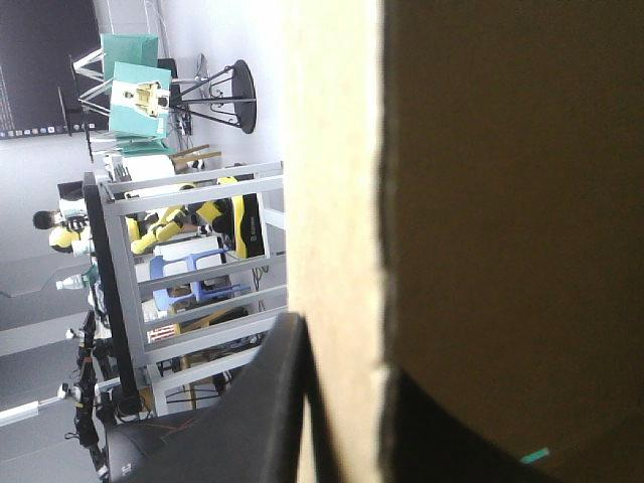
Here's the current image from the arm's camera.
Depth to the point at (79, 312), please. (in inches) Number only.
181.9
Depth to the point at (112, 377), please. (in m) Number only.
1.984
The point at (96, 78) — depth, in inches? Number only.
115.5
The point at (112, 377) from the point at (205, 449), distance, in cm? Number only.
216.5
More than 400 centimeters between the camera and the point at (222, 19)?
Nope.
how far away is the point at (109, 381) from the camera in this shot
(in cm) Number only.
191.5
